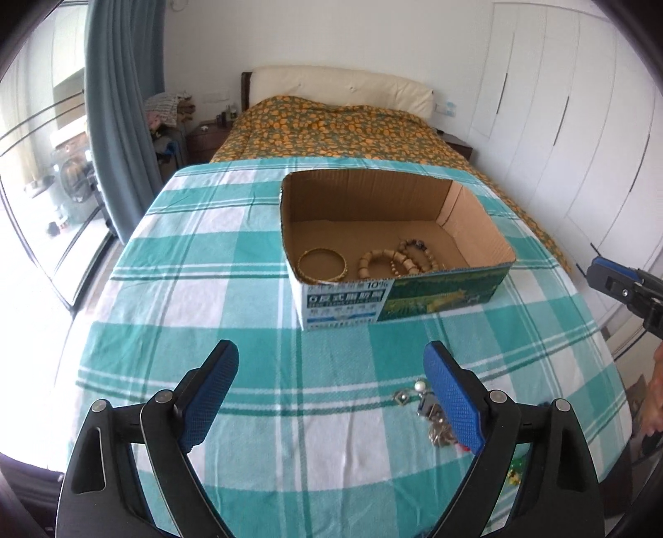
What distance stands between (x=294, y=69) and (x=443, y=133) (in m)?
1.644

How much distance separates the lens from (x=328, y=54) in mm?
1606

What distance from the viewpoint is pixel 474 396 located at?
0.225ft

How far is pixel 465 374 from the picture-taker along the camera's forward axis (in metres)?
0.081

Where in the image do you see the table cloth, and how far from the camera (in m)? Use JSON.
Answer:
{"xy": [207, 290], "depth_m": 0.303}

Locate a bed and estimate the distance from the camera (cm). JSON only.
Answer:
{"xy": [332, 128], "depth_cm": 168.0}

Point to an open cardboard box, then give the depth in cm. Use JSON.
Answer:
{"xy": [477, 215], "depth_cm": 35.0}

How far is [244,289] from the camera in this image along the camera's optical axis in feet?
1.019

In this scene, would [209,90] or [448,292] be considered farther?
[209,90]

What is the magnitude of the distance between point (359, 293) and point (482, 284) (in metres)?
0.167

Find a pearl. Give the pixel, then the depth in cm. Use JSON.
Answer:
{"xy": [420, 386], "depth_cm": 23.2}

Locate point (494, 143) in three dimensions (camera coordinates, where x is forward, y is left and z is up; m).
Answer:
(1.926, -1.666, 1.317)

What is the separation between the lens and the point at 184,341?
0.251 meters

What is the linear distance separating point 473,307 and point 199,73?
8.497 ft

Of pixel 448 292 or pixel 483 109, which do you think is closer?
pixel 448 292

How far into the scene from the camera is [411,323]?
0.971ft

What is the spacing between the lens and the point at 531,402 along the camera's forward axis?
217mm

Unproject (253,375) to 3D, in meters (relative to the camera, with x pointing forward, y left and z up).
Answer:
(0.237, 0.076, -0.102)

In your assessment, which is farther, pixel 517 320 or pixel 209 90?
pixel 209 90

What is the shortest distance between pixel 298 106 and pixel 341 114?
0.342m

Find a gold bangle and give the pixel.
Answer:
[322,265]

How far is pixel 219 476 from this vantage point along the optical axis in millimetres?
160
